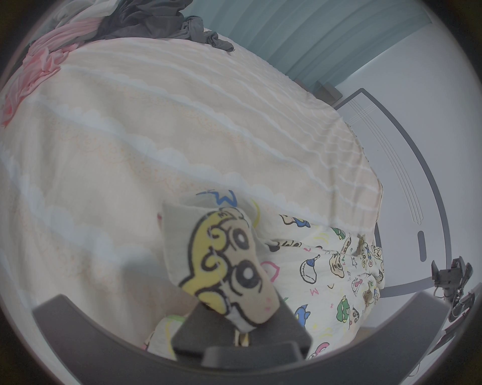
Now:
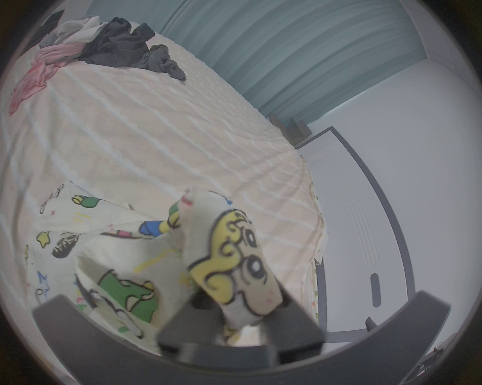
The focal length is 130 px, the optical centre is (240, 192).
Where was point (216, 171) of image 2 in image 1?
[313, 145]
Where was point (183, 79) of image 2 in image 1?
[230, 49]
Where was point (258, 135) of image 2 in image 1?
[308, 103]
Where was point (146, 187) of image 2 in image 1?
[291, 171]
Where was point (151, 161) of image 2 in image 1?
[276, 140]
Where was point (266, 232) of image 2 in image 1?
[354, 199]
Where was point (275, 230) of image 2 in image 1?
[358, 196]
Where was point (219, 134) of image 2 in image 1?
[292, 106]
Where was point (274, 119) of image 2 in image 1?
[301, 84]
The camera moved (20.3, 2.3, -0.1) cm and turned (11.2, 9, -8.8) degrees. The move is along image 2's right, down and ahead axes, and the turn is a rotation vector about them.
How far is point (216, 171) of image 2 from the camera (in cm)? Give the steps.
Same point in image 1: (313, 145)
Lens distortion: too large to triangulate
Depth ~ 32.5 cm
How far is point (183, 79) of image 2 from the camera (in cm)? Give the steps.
Same point in image 1: (230, 49)
Lens distortion: too large to triangulate
Depth ~ 37.7 cm
